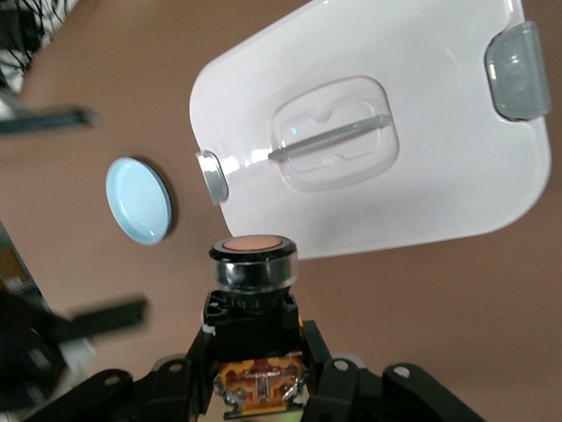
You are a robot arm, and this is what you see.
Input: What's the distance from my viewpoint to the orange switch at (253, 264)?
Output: 12.5 cm
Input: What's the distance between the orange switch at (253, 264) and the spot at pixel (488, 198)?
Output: 23.8 cm
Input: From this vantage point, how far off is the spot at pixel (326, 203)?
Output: 35.1 cm
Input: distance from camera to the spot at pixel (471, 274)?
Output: 45.4 cm
